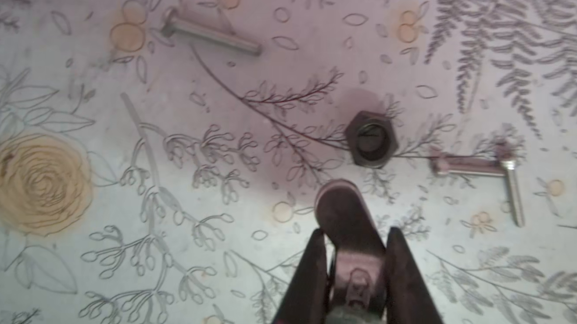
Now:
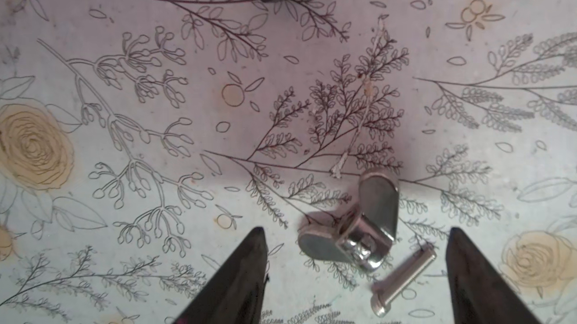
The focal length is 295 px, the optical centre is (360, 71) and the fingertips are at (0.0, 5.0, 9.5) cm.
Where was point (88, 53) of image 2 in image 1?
[166, 126]
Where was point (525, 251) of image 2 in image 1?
out of view
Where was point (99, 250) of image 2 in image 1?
[48, 317]
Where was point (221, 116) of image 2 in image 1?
[263, 225]
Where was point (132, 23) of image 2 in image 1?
[226, 120]
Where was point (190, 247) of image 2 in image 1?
out of view
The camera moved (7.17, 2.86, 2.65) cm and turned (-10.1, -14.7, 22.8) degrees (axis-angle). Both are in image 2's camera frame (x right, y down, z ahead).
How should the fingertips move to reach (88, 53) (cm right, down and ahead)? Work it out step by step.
Same point in image 1: (166, 126)
Lens distortion: small
Corrected for the turn = (166, 126) rotated by (10.1, 14.7, -22.8) degrees = (284, 118)
Disparity in x = 284 - 88 = 196 px
Pixels from centre = 284 - 360 = -76 px
Depth = (focal length × move right - pixels from centre × move ahead) / disparity = (295 × 7.17 - (-76) × 2.65) / 196 = (2115.15 - (-201.4)) / 196 = 2316.55 / 196 = 11.8 cm
Right of the camera = (x - centre x) × depth / focal length = (88 - 360) × 11.8 / 295 = -10.9 cm
Down from the camera = (y - centre y) × depth / focal length = (53 - 71) × 11.8 / 295 = -0.7 cm
Offset = (right, down, depth) - fingertips = (-10.9, -0.7, 11.8) - (0.0, 5.0, 9.5) = (-10.9, -5.7, 2.3) cm
Between the fingers? no
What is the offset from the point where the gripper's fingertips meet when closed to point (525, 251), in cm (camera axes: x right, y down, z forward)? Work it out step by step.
Same point in image 1: out of view, so can't triangulate
Depth ≈ 12.2 cm
Right of the camera ≈ 6.9 cm
Down from the camera ≈ 7.0 cm
Offset = (right, down, depth) - fingertips = (6.9, 7.0, 12.2) - (0.0, 5.0, 9.5) = (6.9, 2.0, 2.7) cm
Between the fingers? no
